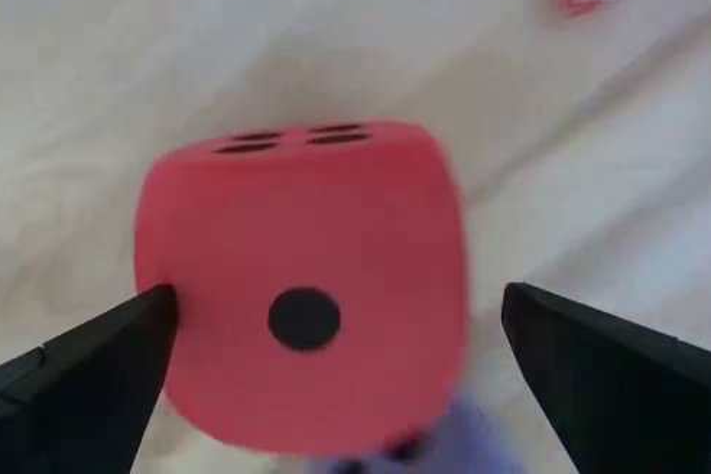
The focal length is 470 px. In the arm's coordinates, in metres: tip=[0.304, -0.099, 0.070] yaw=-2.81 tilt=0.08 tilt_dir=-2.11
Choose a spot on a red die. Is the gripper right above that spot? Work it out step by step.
Red die: at (302, 308)
Where the gripper would land: (339, 300)
Error right in the image ≈ -0.009 m
Error up in the image ≈ 0.002 m
Image right, in the arm's axes = (cos(yaw), sin(yaw)) = (cos(-2.81), sin(-2.81)) = (-0.946, -0.326)
Image up, in the arm's axes = (-sin(yaw), cos(yaw)) = (0.326, -0.946)
Move = error right × image right + error up × image up = -0.009 × (-0.946, -0.326) + 0.002 × (0.326, -0.946) = (0.009, 0.001) m
New position = tip + move = (0.304, -0.099) + (0.009, 0.001) = (0.313, -0.098) m
Distance to move = √(0.009² + 0.001²) = 0.009 m
Lined up (within 0.02 m)? 0.009 < 0.02, so yes
